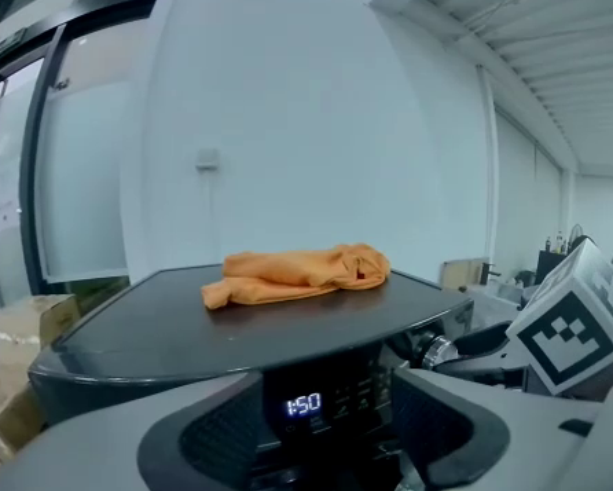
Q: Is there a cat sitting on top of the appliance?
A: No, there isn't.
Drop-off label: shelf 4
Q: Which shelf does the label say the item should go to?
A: The label says it should go to shelf 4.
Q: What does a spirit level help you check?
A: Whether a surface is level or plumb
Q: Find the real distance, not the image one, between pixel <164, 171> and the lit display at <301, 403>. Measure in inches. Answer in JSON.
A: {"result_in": 37.9}
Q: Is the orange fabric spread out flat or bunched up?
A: Bunched up
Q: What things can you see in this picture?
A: There's an orange cloth on a dark appliance with a lit clock, a cube with a black-and-white marker, cardboard boxes, a pale wall and gripper jaws.
